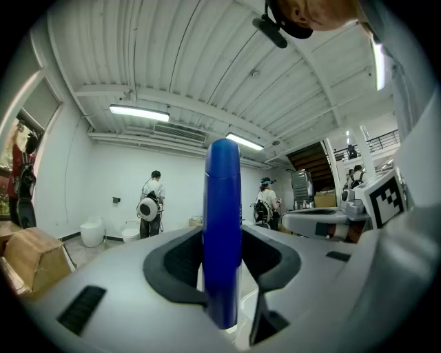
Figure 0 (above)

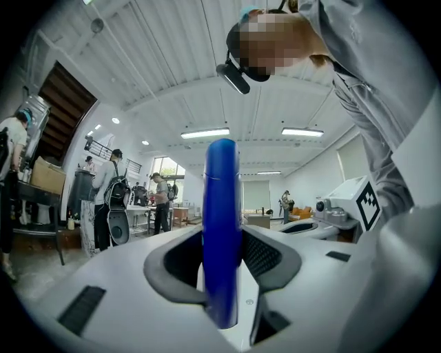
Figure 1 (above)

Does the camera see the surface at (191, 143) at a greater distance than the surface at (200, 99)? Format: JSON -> {"value": true}
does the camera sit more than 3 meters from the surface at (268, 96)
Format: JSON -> {"value": false}
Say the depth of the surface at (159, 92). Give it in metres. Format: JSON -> {"value_m": 1.45}
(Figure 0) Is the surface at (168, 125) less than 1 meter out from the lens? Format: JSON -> {"value": false}
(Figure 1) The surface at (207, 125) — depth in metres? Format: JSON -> {"value_m": 2.50}
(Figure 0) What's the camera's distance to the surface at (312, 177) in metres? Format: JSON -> {"value_m": 3.45}
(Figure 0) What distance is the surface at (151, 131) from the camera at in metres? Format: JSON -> {"value_m": 2.23}
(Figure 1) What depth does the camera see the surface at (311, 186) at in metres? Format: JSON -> {"value_m": 3.65}
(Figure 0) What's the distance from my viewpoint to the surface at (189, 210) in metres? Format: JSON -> {"value_m": 2.77}
